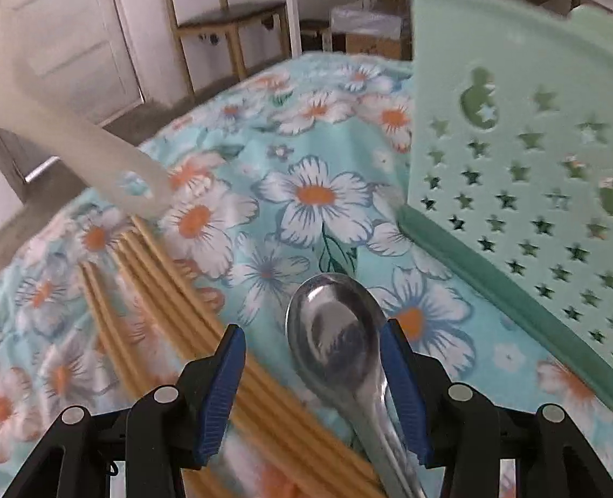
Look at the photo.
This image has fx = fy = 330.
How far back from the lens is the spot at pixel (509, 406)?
11.9 cm.

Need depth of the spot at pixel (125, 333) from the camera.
14.9 cm.

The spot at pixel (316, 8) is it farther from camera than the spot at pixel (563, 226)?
Yes.

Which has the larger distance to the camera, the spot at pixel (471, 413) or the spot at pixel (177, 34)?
The spot at pixel (177, 34).

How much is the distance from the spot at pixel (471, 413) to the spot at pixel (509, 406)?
8.3 cm.

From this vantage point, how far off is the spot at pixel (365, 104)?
24.7 cm.

